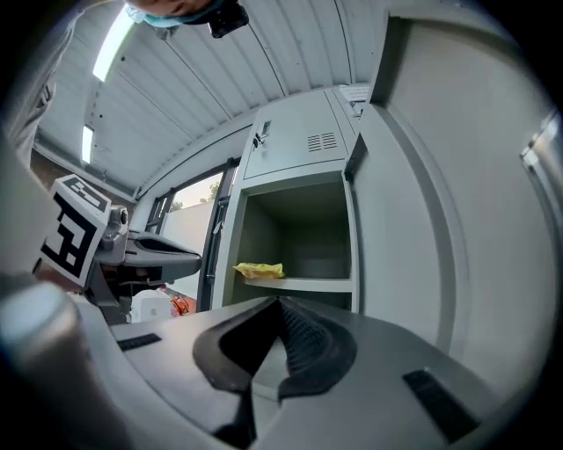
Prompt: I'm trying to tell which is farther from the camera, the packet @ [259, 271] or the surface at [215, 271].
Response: The surface at [215, 271]

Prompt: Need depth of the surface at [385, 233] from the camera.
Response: Roughly 12.2 centimeters

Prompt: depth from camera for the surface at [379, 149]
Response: Roughly 10.8 centimeters

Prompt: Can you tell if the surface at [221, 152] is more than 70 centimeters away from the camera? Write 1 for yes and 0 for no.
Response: 1

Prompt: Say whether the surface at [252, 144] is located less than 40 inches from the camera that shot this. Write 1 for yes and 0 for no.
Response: 1

